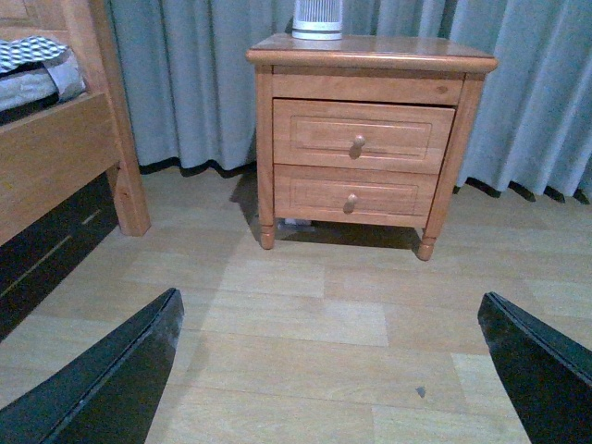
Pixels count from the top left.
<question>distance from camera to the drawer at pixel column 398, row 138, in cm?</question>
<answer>about 77.4 centimeters</answer>
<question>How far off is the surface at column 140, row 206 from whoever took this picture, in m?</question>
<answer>about 0.943 meters</answer>
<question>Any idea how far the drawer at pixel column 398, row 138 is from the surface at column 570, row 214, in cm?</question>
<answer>about 78.8 centimeters</answer>
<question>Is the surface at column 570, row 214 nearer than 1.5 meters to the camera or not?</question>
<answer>yes</answer>
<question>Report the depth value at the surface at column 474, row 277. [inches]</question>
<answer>about 35.4 inches</answer>
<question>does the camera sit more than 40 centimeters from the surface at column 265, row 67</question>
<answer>yes</answer>
